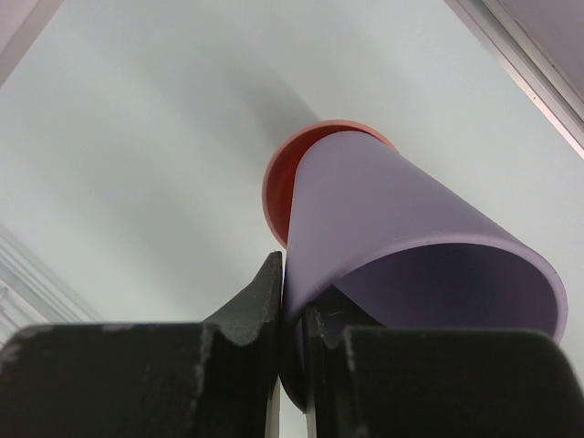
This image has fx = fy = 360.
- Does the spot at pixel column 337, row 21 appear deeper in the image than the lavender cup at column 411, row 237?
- yep
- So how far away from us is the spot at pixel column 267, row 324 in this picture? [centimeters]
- ~7.7cm
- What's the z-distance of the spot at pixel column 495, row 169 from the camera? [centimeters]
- ~31.9cm
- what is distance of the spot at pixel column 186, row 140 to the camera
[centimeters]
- ~33.6cm
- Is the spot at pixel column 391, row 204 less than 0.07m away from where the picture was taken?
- nope
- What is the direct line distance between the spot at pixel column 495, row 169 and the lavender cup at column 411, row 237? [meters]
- ~0.282m
